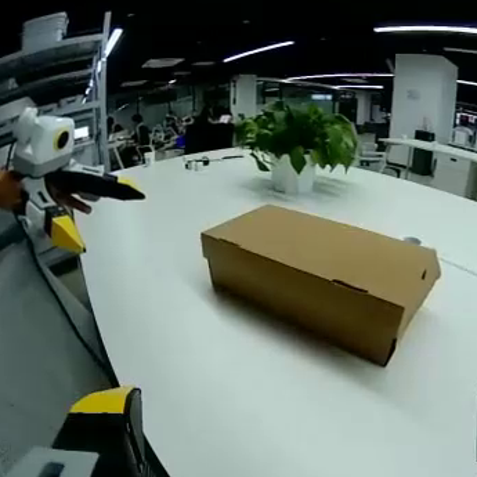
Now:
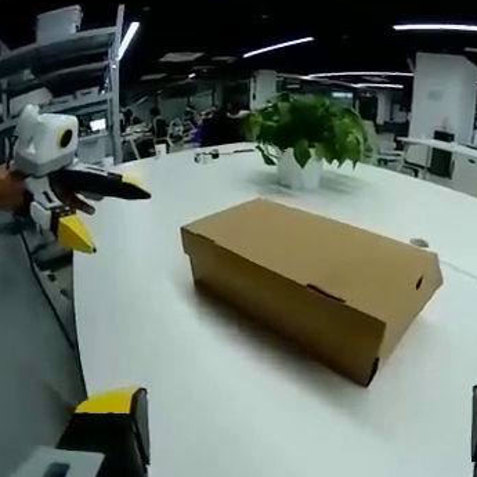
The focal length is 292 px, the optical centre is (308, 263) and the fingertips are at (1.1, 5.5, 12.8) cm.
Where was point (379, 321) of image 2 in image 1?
[398, 306]
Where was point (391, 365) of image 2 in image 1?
[403, 348]
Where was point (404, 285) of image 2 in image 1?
[412, 277]
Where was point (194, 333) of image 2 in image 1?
[216, 330]
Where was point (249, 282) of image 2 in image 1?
[270, 280]
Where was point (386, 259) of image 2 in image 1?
[393, 255]
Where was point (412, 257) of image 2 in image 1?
[415, 253]
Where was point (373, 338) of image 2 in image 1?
[392, 322]
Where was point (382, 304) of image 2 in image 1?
[396, 293]
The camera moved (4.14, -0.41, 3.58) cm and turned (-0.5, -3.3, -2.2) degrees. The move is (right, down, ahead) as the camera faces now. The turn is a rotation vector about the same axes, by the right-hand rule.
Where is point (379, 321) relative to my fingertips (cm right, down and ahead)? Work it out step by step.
In image 1: (398, 306)
Lens distortion: small
With the camera's turn undone = (398, 306) rotated by (0.5, 3.3, 2.2) degrees = (415, 308)
Disparity in x = 415 − 379 = 36 px
Pixels from centre = 415 − 308 = 107 px
Depth = (focal length × move right − pixels from centre × move ahead) ÷ disparity = (292 × 4.14 − 107 × 3.58) ÷ 36 = (1208.88 − 383.06) ÷ 36 = 825.82 ÷ 36 = 22.9 cm
Right of the camera ≈ 5.7 cm
Down from the camera ≈ 4.7 cm
Offset = (right, down, depth) − fingertips = (5.7, 4.7, 22.9) − (1.1, 5.5, 12.8) = (4.6, -0.8, 10.1) cm
Would the fingertips close on that exact spot? no
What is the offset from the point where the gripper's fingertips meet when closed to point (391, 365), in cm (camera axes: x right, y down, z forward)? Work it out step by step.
In image 1: (403, 348)
Lens distortion: large, but it has little effect on this depth
With the camera's turn undone = (403, 348) rotated by (0.5, 3.3, 2.2) degrees = (418, 351)
Disparity in x = 418 − 391 = 27 px
Pixels from centre = 418 − 308 = 110 px
Depth = (focal length × move right − pixels from centre × move ahead) ÷ disparity = (292 × 4.14 − 110 × 3.58) ÷ 27 = (1208.88 − 393.8) ÷ 27 = 815.08 ÷ 27 = 30.2 cm
Right of the camera ≈ 9.3 cm
Down from the camera ≈ 11.4 cm
Offset = (right, down, depth) − fingertips = (9.3, 11.4, 30.2) − (1.1, 5.5, 12.8) = (8.2, 5.9, 17.4) cm
Would the fingertips close on that exact spot? no
